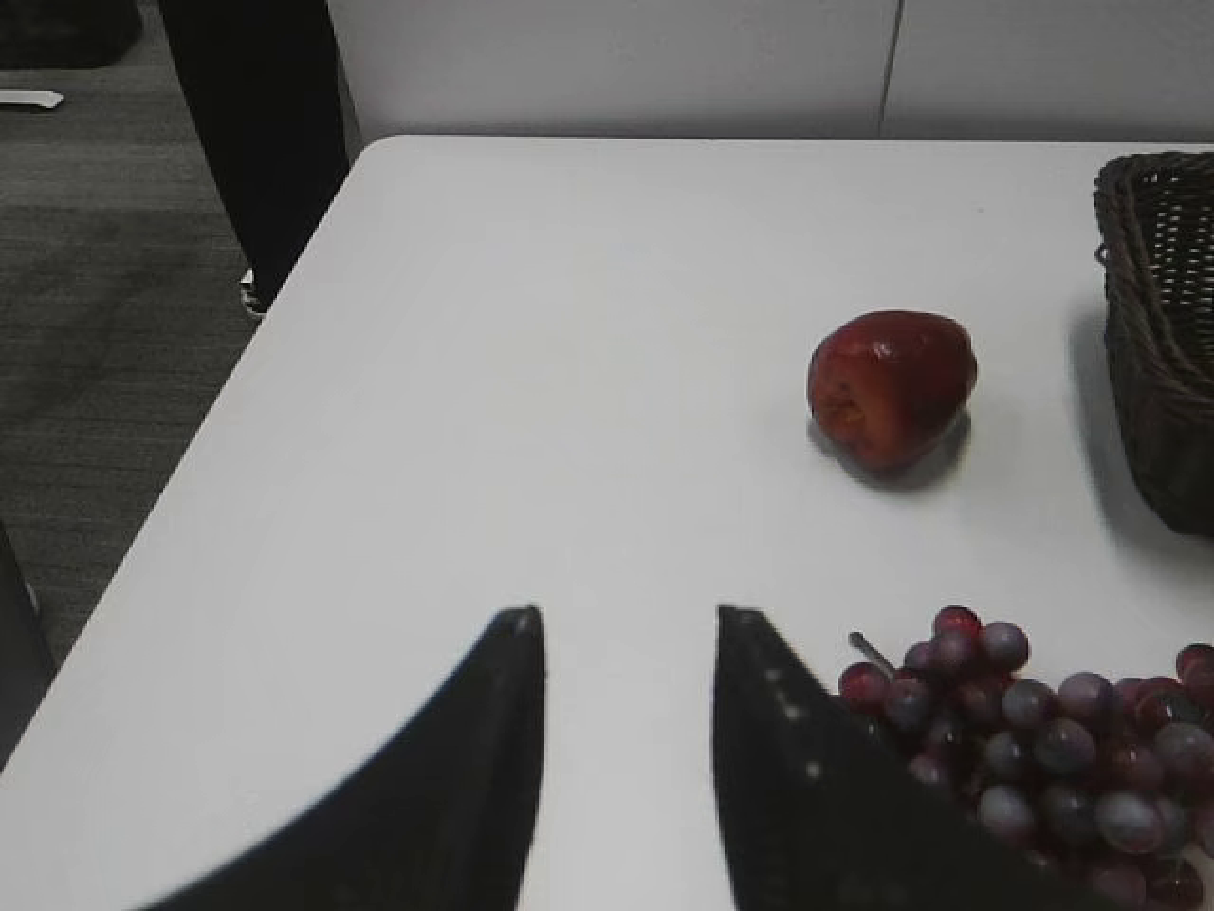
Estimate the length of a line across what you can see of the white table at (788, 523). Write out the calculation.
Real size ≈ 46.4 cm
Edges: (145, 523), (1159, 523)
Size in the image = 1159 - 145 = 1014 px
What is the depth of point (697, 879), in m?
0.324
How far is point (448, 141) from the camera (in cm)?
68.3
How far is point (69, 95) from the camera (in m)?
2.246
